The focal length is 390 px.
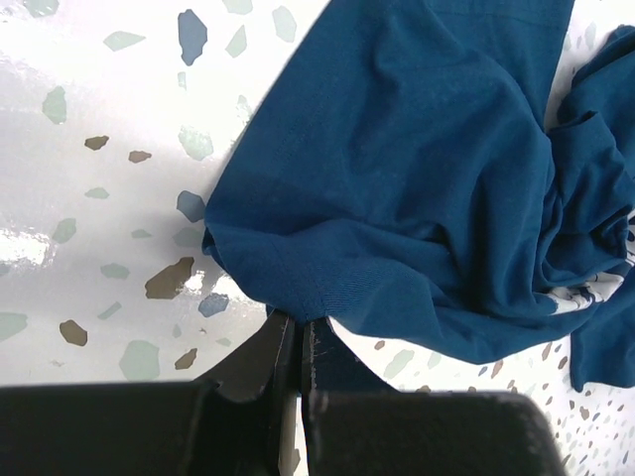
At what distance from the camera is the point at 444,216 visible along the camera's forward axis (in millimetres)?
240

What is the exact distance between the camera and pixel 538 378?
0.371 m

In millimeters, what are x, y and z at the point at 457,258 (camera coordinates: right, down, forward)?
(89, 11, 258)

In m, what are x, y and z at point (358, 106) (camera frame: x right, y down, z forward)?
(0.019, -0.074, 0.212)

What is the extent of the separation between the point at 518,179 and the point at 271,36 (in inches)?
6.65

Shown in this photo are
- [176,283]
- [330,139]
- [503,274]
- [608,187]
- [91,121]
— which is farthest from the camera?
[608,187]

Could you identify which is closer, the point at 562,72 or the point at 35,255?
the point at 35,255

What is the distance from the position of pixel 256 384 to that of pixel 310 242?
0.131 meters

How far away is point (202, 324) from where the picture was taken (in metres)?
0.196

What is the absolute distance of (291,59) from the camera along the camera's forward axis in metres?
0.187

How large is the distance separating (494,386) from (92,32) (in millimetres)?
370

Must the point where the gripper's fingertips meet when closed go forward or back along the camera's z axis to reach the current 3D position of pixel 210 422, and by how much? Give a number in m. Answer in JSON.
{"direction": "back", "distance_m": 0.110}

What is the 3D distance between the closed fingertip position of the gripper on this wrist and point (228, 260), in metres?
0.037

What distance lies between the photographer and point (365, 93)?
212 mm

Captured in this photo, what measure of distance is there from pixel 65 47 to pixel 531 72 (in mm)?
273

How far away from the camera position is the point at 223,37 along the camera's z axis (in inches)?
6.71

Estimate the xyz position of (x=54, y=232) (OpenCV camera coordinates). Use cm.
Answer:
(-11.0, -0.4, 15.6)

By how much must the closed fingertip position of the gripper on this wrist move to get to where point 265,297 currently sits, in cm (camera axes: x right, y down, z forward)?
(-1.3, -0.4, -0.7)

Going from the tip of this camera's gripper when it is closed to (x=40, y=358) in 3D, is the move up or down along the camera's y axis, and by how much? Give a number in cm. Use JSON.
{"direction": "down", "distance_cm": 2.6}

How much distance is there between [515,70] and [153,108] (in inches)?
9.09

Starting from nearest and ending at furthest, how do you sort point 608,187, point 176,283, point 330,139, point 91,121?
point 91,121 → point 176,283 → point 330,139 → point 608,187

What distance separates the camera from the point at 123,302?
175 mm

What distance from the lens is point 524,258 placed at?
270 millimetres

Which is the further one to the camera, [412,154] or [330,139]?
[412,154]

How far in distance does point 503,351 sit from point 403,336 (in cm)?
9.9

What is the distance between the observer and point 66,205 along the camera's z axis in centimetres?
15.6

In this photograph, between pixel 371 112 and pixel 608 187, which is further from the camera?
pixel 608 187
